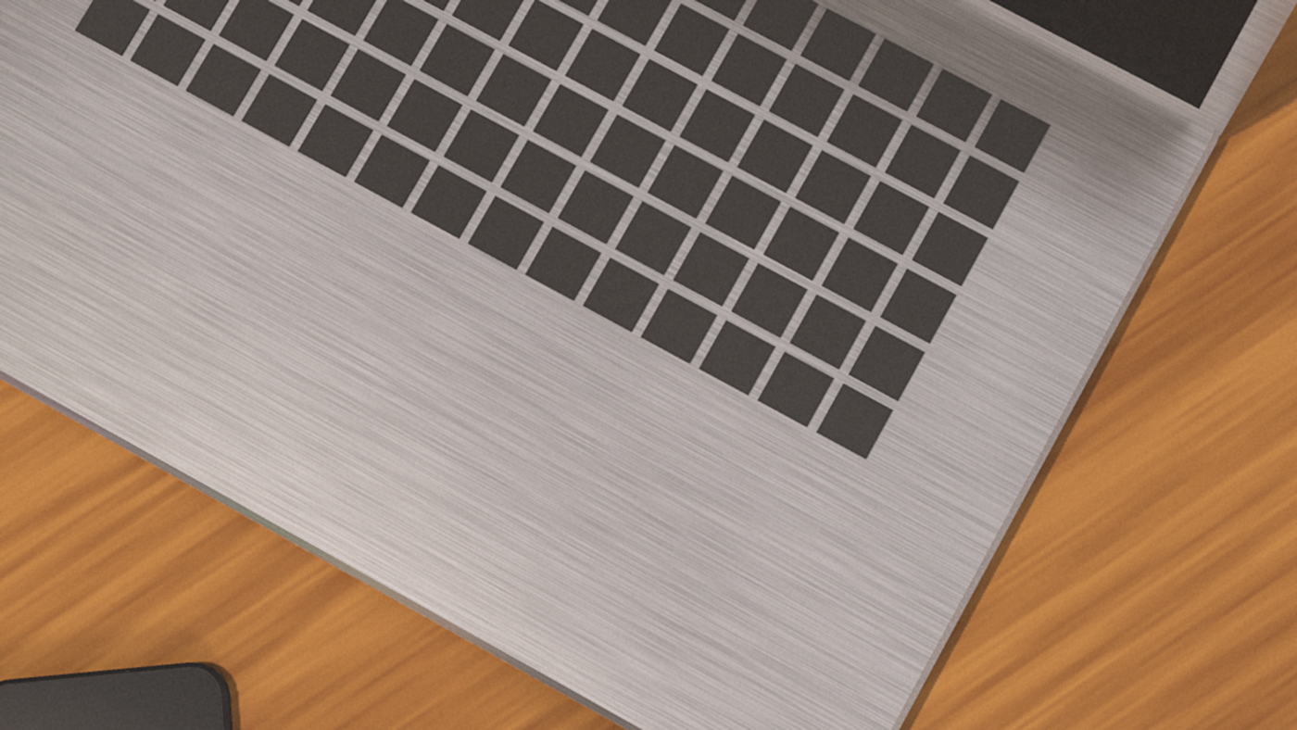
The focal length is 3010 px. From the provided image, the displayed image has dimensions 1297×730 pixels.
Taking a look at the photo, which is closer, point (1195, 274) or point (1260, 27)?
point (1260, 27)

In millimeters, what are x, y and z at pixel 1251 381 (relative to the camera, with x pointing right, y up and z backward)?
(173, -5, -864)

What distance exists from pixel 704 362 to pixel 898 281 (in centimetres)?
6.0

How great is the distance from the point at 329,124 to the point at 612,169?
3.29 inches

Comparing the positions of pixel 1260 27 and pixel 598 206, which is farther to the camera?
pixel 598 206

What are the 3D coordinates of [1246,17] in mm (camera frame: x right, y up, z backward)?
(157, 92, -793)

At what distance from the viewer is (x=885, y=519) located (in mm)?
849

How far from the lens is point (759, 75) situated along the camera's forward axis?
34.35 inches

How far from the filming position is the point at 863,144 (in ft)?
2.847

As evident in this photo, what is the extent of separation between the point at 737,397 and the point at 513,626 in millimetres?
91

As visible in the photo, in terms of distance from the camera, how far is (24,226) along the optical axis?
0.873 m

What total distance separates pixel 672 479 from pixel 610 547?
2.6 centimetres

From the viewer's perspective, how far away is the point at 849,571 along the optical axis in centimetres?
84.6

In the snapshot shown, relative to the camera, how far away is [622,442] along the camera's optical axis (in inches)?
33.67

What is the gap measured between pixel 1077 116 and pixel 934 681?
0.167 metres

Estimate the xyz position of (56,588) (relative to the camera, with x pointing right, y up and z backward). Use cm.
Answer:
(-17.0, -6.4, -86.5)

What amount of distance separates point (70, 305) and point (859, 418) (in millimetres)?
229

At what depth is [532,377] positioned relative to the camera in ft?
2.820

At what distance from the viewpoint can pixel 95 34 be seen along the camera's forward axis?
2.894 ft

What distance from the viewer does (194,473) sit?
0.858 m

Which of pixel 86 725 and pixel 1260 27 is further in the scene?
pixel 86 725
